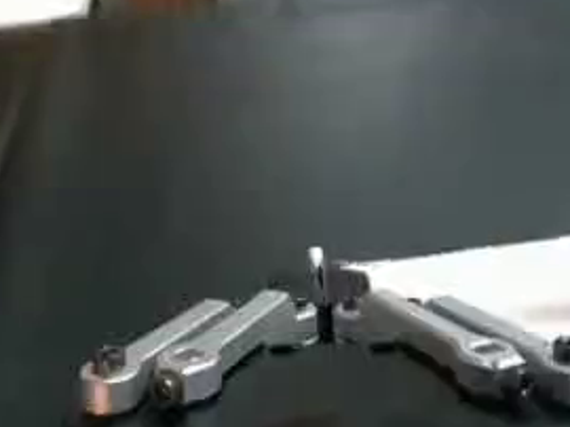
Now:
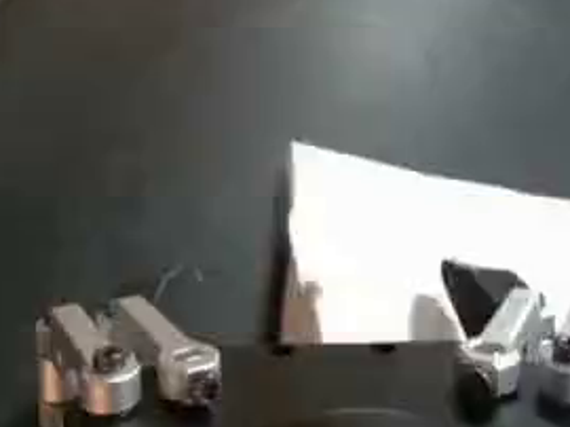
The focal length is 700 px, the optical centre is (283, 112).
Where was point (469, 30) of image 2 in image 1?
[437, 54]
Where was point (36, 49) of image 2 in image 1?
[45, 231]
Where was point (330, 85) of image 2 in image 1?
[324, 170]
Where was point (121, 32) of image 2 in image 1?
[116, 181]
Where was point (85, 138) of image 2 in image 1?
[118, 317]
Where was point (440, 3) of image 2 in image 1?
[402, 32]
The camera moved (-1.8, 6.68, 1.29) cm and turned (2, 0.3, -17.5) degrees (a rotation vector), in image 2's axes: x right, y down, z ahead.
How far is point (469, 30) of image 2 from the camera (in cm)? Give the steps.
Same point in image 1: (437, 54)
Lens distortion: small
Without the rotation = (437, 54) rotated by (-2, -0.3, 17.5) degrees = (440, 126)
Disparity in y = 126 - 30 = 96 px
Pixels from centre = 126 - 112 = 14 px
Depth = (focal length × move down - pixels from centre × move ahead) / disparity = (700 × 6.68 - 14 × 1.29) / 96 = (4676 - 18.06) / 96 = 4657.94 / 96 = 48.5 cm
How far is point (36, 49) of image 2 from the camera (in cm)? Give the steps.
Same point in image 1: (45, 231)
Lens distortion: small
Without the rotation = (45, 231) rotated by (-2, -0.3, 17.5) degrees = (11, 178)
Disparity in y = 178 - 49 = 129 px
Pixels from centre = 178 - 112 = 66 px
Depth = (focal length × move down - pixels from centre × move ahead) / disparity = (700 × 6.68 - 66 × 1.29) / 129 = (4676 - 85.14) / 129 = 4590.86 / 129 = 35.6 cm
